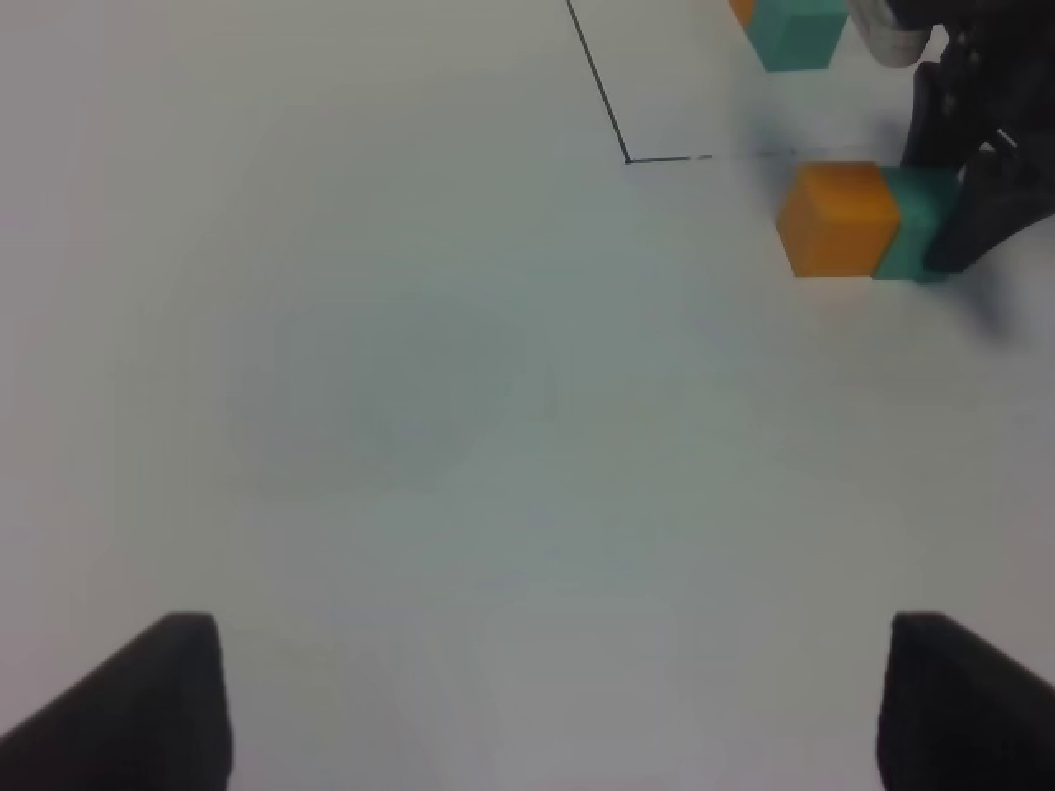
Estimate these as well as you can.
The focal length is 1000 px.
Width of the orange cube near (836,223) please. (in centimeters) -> 6.1
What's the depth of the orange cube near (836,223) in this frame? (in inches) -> 18.4
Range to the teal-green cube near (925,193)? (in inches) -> 18.7
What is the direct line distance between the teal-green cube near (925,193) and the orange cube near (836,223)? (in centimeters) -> 4.7
